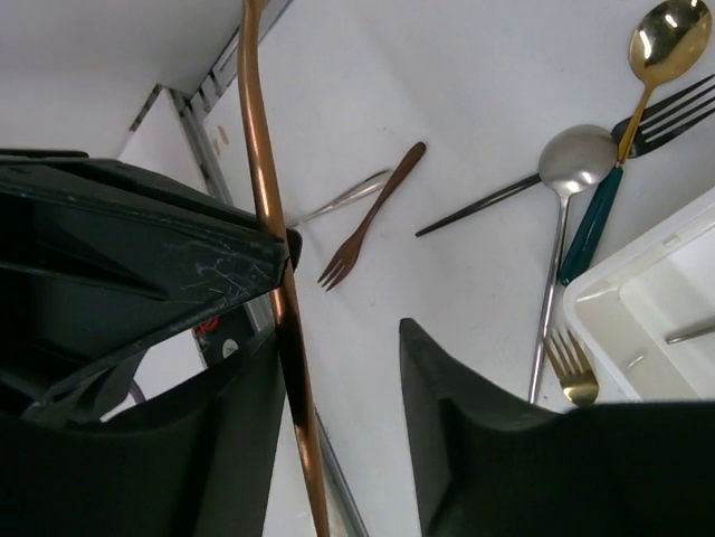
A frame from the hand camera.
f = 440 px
### how far away is the spot at (450, 320) from the camera in this shot
Approximately 36.2 centimeters

### Point to a gold spoon, then give the depth in centimeters.
(670, 27), 25.9 centimeters

### distance camera the spot at (193, 267)
Approximately 11.8 centimeters

### I'm wondering how far the spot at (374, 242) is from the copper fork located at (369, 218).
Approximately 2.2 centimeters

### Point to the silver spoon, then give the depth in centimeters.
(575, 151), 29.5 centimeters

